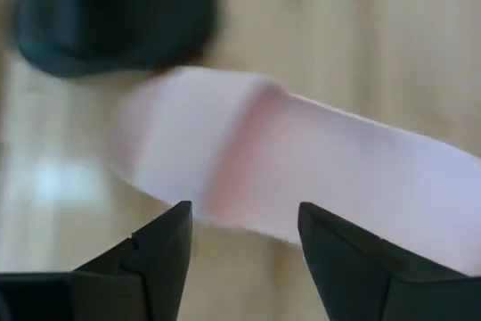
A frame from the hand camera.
<question>How much do the fingers need to go left or right to get in line with the pink slide at (228, 144)?</question>
<answer>left 0.4 cm</answer>
<question>The black slide at (81, 37) sits on which side of the fingers, left or right?</question>
<answer>left</answer>
